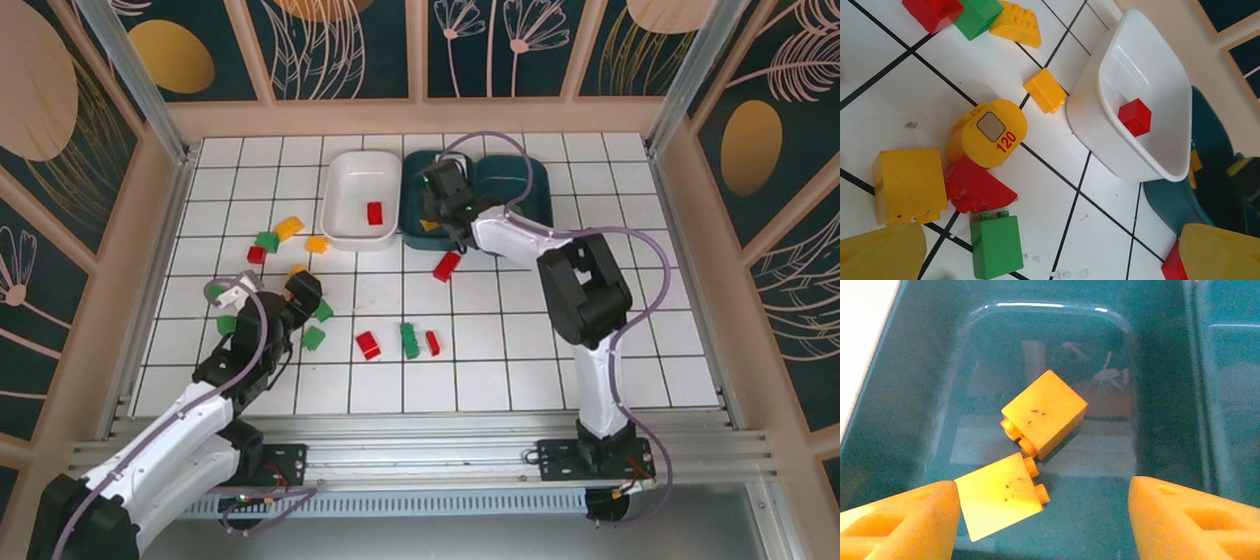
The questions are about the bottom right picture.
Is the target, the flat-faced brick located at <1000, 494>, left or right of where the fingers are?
left
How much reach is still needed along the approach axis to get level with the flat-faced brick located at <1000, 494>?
4 cm
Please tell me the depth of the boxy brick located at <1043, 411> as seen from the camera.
16 cm
